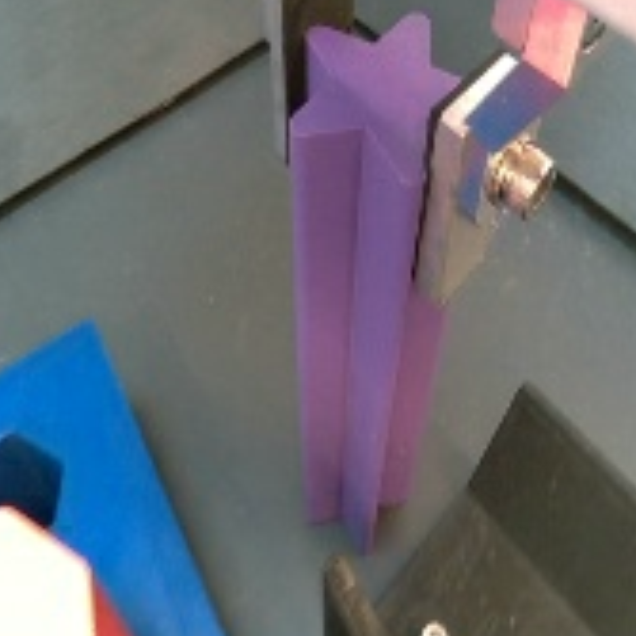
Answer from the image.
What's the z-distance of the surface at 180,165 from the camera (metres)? Roughly 0.346 metres.
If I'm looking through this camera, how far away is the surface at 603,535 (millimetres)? 207 millimetres from the camera.
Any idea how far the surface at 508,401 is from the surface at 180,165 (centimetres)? 20.6 centimetres or so.
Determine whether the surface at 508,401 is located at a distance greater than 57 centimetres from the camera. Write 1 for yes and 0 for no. 0
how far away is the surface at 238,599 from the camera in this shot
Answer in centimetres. It's roughly 22.6 centimetres from the lens.
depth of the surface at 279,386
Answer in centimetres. Roughly 27.1 centimetres.
